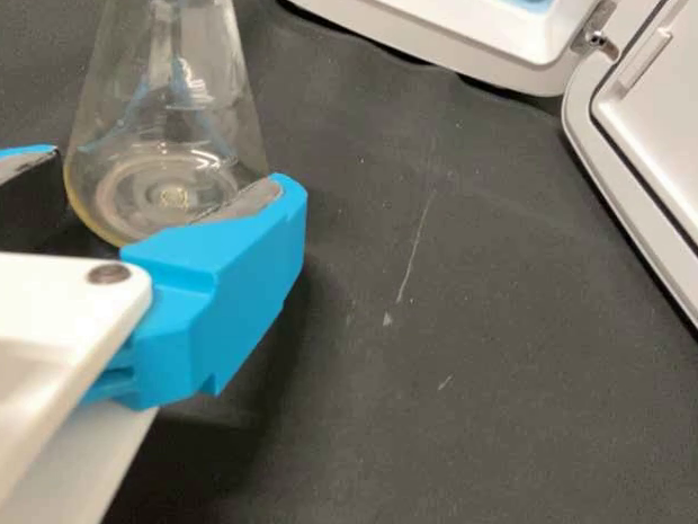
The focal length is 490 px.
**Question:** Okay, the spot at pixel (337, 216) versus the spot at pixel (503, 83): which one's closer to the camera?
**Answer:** the spot at pixel (337, 216)

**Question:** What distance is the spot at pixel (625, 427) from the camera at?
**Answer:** 208 millimetres

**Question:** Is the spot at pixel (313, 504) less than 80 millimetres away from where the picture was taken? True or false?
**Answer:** false

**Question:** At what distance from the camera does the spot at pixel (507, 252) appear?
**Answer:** 255 millimetres

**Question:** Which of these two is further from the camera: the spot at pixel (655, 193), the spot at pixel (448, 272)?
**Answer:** the spot at pixel (655, 193)

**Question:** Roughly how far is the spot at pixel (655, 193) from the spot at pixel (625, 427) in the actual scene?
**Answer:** 134 millimetres

